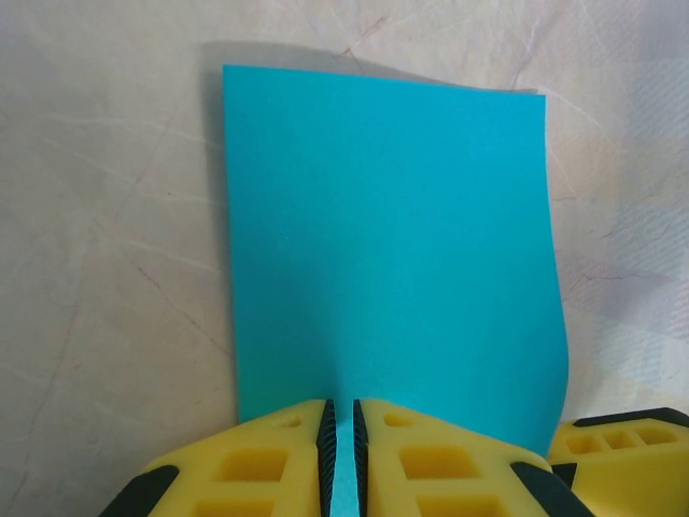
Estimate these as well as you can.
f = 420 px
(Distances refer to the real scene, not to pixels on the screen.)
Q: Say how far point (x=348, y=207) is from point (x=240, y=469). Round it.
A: 2 inches
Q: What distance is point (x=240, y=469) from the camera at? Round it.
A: 3 inches
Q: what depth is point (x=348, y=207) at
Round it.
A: 3 inches
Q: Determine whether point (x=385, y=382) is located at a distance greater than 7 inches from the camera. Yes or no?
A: no
